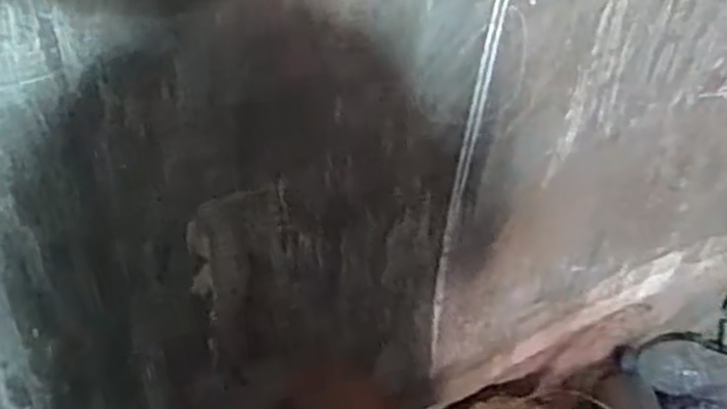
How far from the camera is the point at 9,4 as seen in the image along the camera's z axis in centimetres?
35.8

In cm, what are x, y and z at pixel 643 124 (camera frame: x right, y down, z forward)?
(26.7, -7.8, 73.5)

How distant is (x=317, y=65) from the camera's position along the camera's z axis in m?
0.481

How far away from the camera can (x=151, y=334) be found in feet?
1.901

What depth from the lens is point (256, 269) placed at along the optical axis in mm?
637

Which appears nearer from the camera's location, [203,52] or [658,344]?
[203,52]

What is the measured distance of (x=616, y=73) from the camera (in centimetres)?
65.7

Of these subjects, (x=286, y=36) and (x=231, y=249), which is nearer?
(x=286, y=36)

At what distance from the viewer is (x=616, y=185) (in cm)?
81.0

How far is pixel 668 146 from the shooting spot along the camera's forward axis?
797 mm

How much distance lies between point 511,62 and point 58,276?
34.6cm

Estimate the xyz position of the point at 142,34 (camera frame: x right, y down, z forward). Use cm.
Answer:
(-11.5, -8.9, 40.3)

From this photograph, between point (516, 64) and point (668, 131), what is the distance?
27.0 centimetres

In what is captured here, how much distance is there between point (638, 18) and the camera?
0.624m

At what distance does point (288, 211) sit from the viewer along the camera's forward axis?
1.840ft

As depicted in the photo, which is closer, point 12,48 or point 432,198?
point 12,48

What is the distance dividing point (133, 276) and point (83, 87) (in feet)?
0.523

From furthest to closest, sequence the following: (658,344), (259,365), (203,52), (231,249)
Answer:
(658,344) > (259,365) > (231,249) > (203,52)

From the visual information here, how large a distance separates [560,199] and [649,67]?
15.4cm

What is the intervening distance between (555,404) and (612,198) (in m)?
0.341

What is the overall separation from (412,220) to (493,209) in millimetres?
88

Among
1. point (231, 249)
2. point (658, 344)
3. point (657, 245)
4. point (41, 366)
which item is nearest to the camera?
point (41, 366)

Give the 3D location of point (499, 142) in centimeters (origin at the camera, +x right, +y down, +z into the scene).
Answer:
(11.1, -5.2, 63.7)
